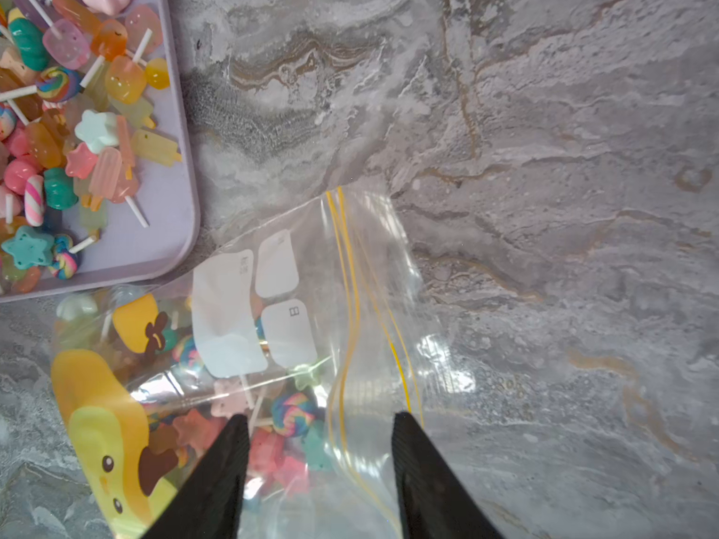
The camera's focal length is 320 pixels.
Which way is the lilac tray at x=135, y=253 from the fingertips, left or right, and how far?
left 114 millimetres

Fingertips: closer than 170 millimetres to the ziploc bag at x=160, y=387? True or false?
true

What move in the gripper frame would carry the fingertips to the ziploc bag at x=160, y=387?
left 76 millimetres, down 35 millimetres and forward 46 millimetres

